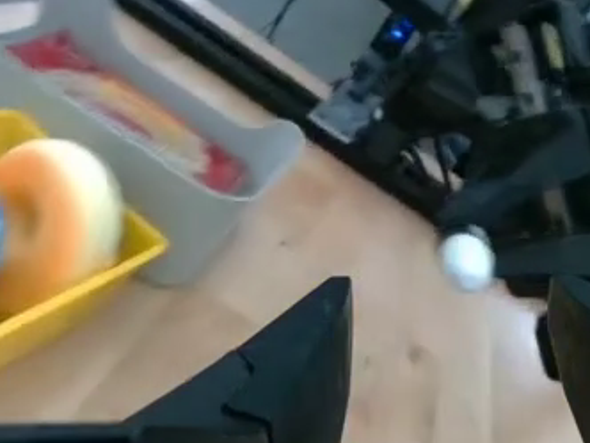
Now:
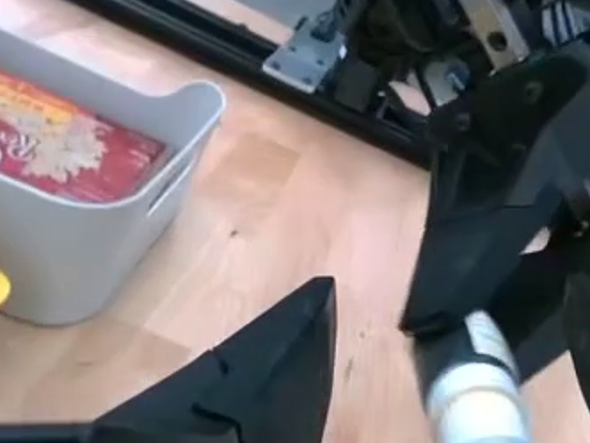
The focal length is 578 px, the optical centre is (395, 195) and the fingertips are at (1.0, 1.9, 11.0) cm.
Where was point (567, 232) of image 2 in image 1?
[542, 231]
